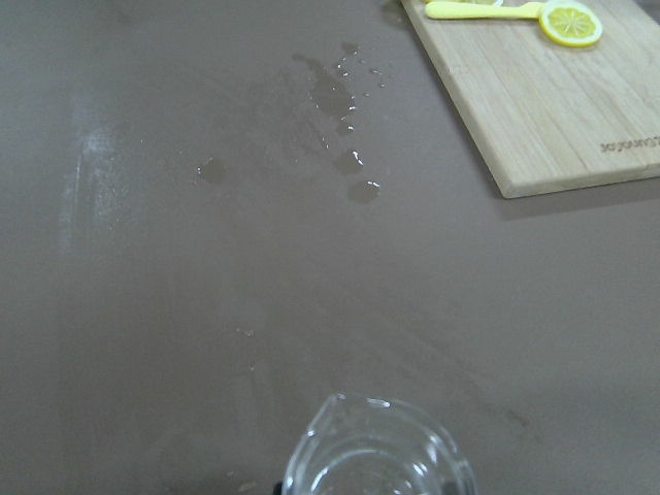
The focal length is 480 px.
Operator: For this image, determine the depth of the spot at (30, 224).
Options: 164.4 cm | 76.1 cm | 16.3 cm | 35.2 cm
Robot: 35.2 cm
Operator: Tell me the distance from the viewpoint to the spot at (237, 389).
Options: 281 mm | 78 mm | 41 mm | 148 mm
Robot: 281 mm
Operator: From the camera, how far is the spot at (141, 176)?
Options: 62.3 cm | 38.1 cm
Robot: 38.1 cm
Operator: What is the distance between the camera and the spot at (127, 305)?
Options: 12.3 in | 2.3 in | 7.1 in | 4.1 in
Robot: 12.3 in
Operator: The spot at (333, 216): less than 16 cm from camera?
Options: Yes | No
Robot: No
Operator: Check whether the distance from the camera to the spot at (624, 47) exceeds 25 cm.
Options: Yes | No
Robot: Yes
